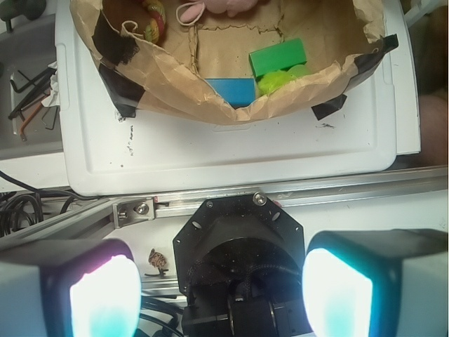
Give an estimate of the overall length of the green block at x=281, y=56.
6.4 cm

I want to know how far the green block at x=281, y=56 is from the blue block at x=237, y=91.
6.6 cm

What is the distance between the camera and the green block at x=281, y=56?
26.4 cm

